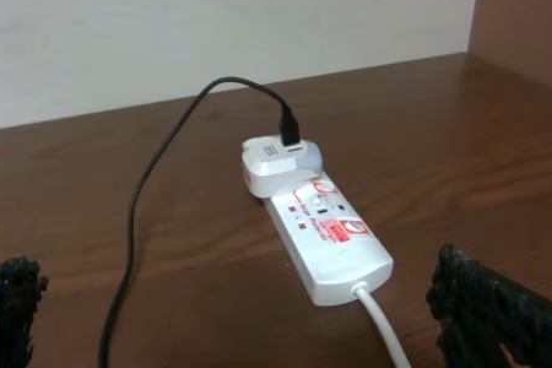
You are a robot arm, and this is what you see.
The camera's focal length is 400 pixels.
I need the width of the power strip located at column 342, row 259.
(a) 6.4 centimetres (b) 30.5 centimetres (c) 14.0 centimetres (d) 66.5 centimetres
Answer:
a
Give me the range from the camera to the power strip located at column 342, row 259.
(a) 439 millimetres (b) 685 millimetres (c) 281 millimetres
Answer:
c
